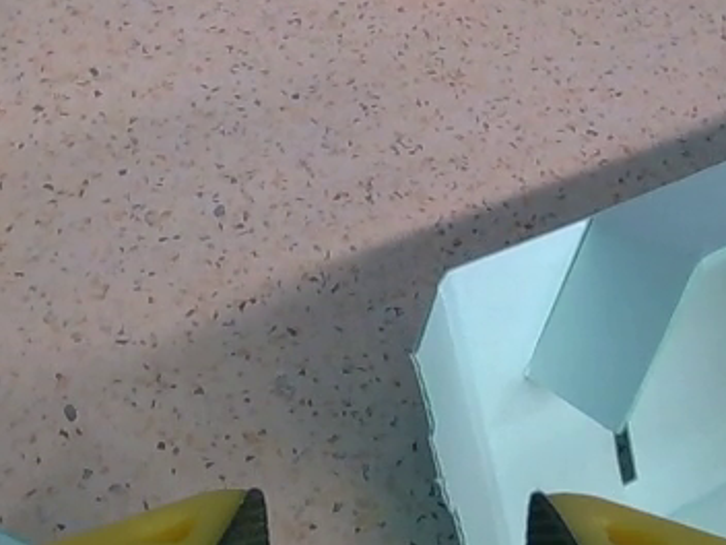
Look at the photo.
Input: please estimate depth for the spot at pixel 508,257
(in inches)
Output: approximately 7.5 inches
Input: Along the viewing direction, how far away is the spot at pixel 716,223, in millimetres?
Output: approximately 194 millimetres
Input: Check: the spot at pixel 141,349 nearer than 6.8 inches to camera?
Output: nope
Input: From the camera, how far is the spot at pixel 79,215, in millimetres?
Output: approximately 281 millimetres
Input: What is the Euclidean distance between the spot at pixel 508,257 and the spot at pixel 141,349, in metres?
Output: approximately 0.127 metres
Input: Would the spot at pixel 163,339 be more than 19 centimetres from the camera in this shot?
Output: yep
